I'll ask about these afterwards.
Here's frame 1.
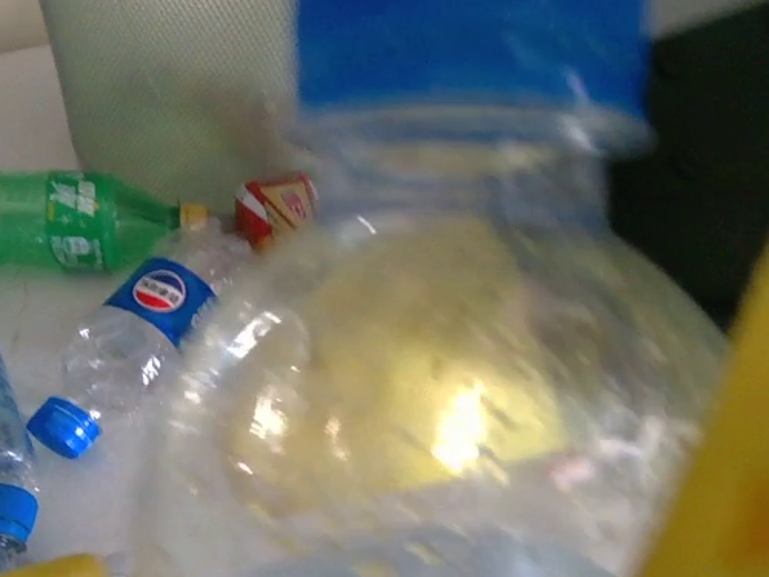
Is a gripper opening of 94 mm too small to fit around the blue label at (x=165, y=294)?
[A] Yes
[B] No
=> B
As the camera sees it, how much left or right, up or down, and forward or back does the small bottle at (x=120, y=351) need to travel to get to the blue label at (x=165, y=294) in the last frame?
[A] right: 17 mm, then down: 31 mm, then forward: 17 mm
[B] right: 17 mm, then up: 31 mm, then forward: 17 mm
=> B
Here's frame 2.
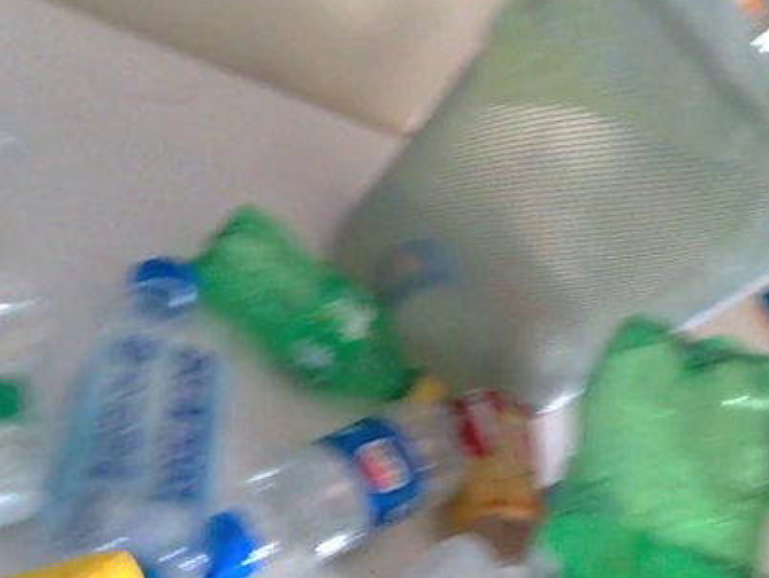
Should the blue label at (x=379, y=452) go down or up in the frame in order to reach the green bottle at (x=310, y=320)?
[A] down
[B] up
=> B
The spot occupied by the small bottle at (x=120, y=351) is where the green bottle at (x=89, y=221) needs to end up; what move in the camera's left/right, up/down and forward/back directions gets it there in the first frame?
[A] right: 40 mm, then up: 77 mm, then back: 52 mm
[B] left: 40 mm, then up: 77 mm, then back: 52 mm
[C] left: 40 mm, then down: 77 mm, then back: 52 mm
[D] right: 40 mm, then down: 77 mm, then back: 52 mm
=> D
